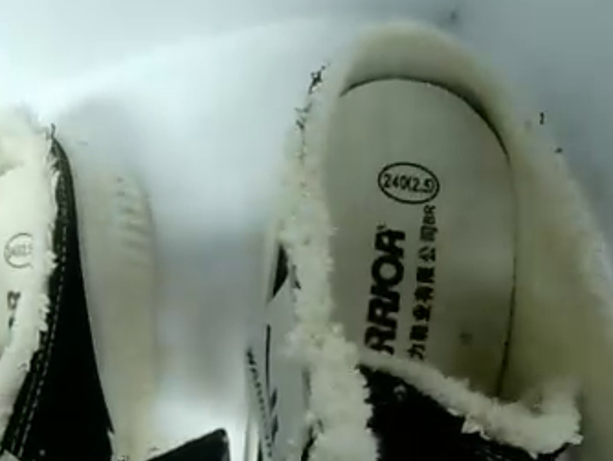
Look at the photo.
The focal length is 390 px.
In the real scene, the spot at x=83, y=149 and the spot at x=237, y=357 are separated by 0.10 m, point to point.
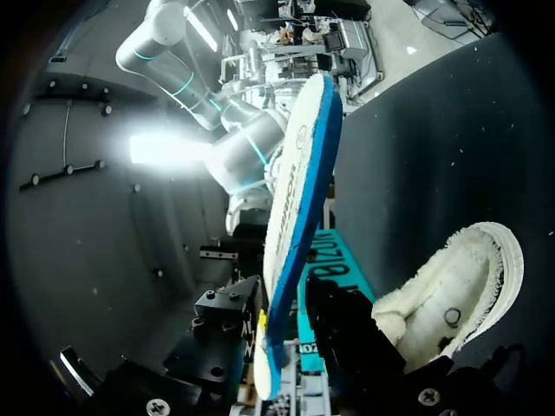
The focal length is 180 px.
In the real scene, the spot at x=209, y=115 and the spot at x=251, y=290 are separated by 0.61 m, point to point.
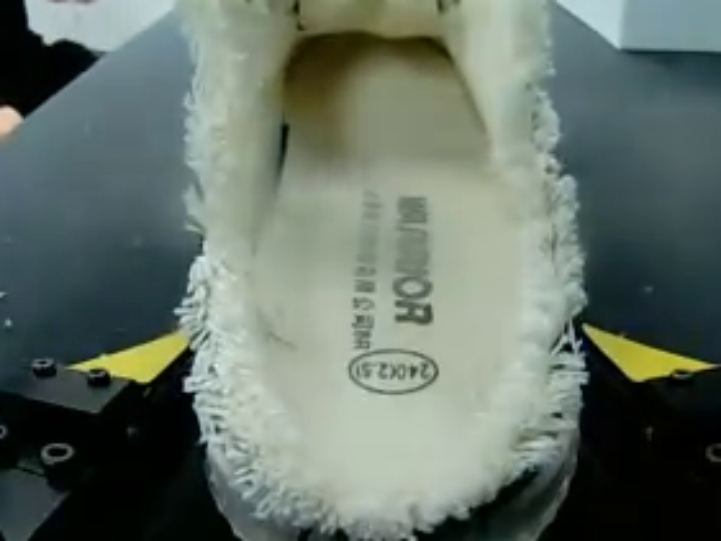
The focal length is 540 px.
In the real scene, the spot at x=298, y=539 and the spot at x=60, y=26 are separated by 1.91 m, point to point.
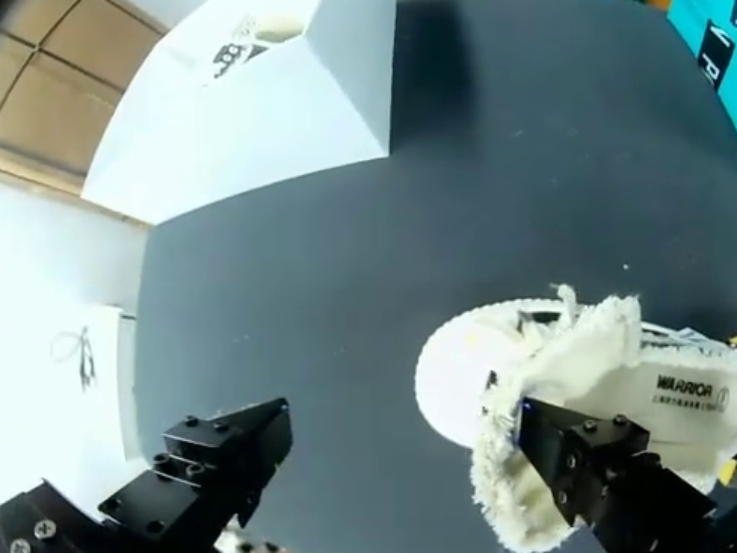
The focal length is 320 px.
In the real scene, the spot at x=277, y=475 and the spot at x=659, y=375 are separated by 0.32 m, point to point.
